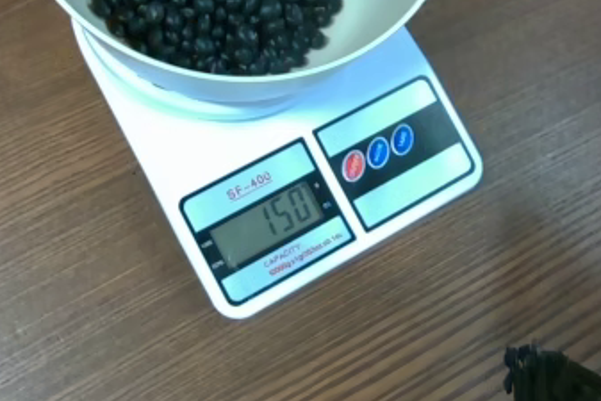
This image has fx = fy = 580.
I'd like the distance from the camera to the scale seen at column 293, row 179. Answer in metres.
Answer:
about 0.276 m
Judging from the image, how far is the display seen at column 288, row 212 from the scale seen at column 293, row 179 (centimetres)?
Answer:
about 1.6 cm
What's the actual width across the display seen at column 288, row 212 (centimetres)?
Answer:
about 2.0 cm
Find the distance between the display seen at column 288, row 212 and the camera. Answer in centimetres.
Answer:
about 27.4 cm
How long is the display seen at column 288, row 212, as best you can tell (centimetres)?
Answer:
about 5.0 cm
